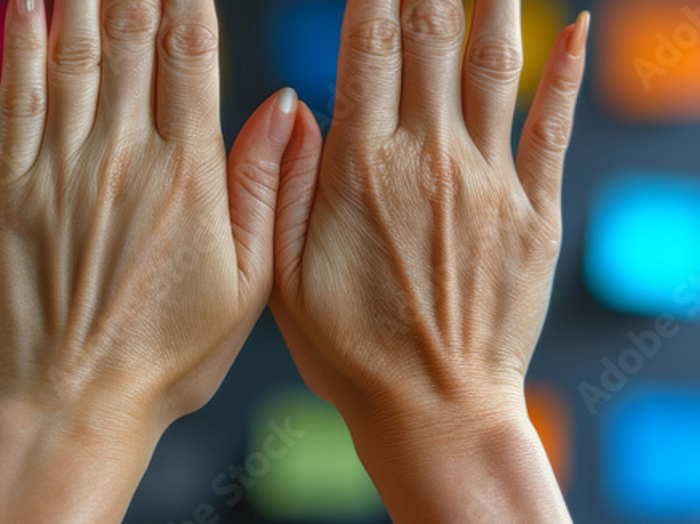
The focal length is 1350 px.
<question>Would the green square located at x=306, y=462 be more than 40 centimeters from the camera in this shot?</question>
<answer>yes</answer>
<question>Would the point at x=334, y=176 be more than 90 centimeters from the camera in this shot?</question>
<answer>no</answer>
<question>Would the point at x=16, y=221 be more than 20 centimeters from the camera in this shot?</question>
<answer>yes</answer>
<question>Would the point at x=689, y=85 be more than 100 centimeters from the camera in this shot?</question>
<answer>no</answer>
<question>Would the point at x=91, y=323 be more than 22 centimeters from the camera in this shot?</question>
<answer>yes</answer>
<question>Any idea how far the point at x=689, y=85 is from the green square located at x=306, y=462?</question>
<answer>around 28.3 centimeters</answer>
